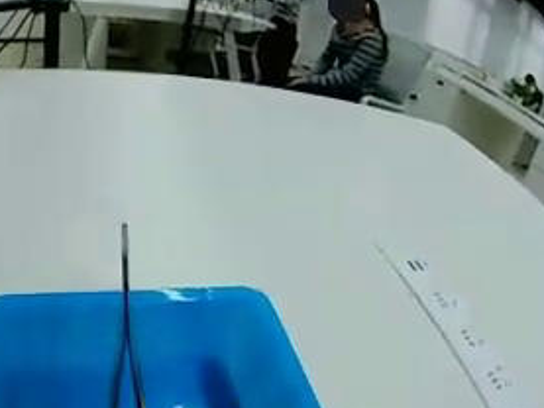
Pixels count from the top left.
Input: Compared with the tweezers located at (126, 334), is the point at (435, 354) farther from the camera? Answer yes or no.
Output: Yes.
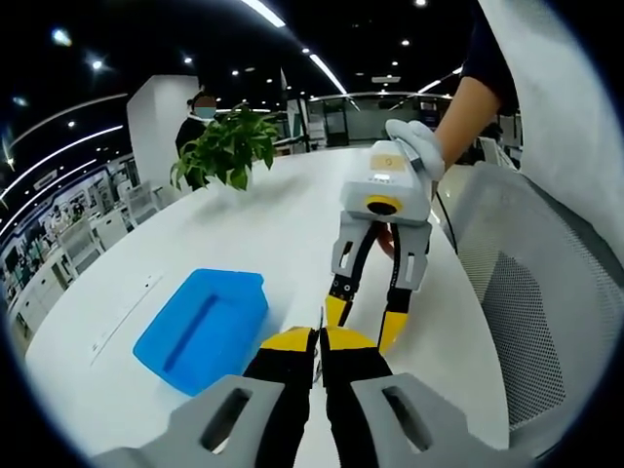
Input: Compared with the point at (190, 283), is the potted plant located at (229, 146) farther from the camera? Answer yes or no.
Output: Yes.
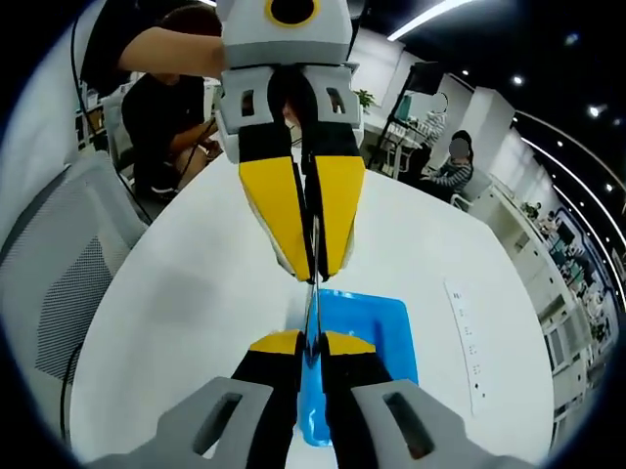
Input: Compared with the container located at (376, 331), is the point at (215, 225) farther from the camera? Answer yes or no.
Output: Yes.
